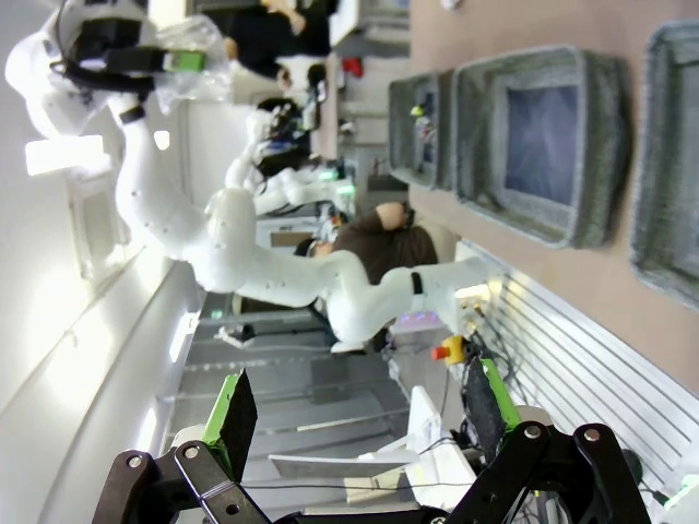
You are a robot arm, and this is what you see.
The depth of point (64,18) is 307 millimetres.
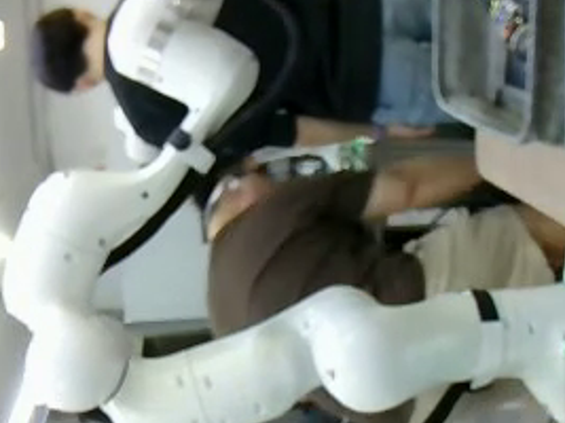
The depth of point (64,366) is 823 millimetres.
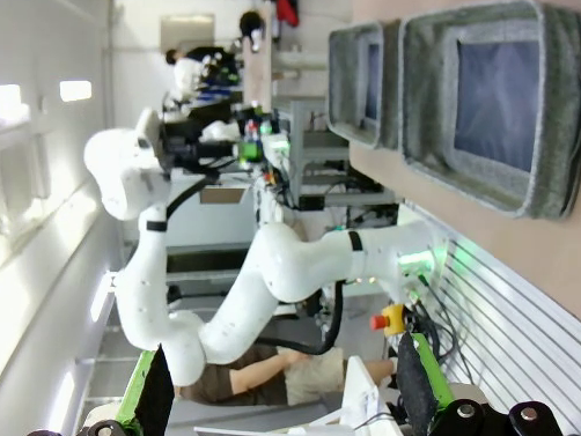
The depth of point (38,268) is 2781 millimetres.
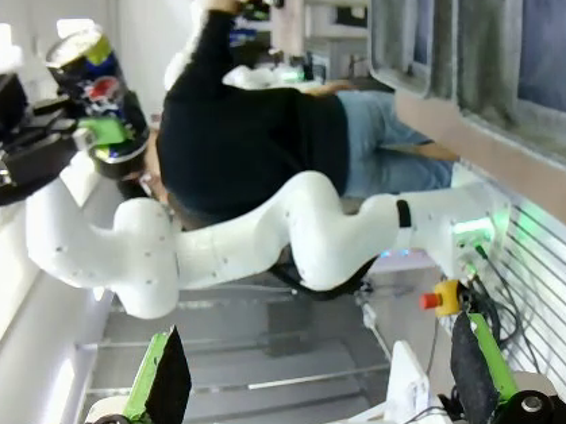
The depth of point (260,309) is 4453 millimetres.
